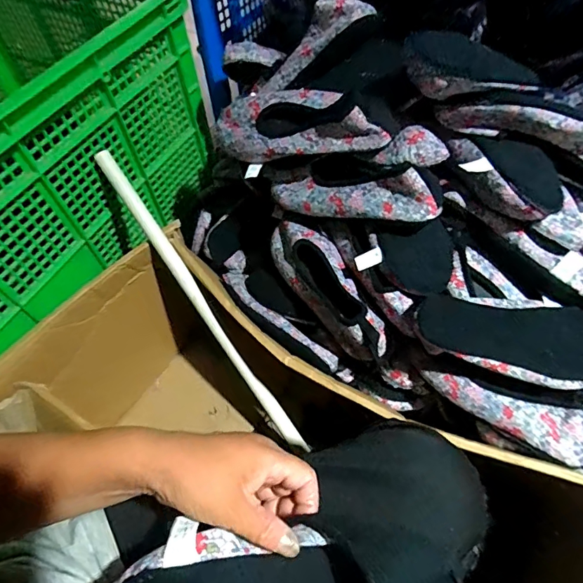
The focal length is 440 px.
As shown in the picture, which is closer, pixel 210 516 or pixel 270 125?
pixel 210 516

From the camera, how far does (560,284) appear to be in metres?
0.544

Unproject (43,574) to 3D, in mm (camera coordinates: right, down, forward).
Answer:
(-200, 229, 355)

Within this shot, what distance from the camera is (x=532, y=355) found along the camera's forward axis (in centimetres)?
52.9

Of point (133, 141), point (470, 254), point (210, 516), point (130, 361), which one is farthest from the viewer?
point (130, 361)

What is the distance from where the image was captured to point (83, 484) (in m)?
0.316

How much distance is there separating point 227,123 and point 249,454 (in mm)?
474

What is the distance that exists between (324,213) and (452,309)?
8.26 inches

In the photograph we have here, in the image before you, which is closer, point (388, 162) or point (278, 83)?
point (388, 162)

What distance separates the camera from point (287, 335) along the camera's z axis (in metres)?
0.623

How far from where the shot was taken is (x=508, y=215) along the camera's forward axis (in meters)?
0.540

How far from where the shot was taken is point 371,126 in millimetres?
535

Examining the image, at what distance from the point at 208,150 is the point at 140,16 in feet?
0.963

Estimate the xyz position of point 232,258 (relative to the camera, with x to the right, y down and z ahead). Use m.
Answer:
(-0.110, -0.060, 0.811)

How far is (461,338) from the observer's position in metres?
0.520

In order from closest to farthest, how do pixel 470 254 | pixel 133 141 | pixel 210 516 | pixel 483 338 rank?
1. pixel 210 516
2. pixel 483 338
3. pixel 470 254
4. pixel 133 141

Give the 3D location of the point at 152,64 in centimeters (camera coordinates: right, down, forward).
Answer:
(-22.1, -36.3, 70.1)

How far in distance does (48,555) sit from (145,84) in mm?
648

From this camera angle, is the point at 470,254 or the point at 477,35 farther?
the point at 477,35

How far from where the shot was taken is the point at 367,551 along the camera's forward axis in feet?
1.047

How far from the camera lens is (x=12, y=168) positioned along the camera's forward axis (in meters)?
0.562

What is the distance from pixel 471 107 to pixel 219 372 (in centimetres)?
66.2

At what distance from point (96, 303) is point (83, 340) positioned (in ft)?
0.218
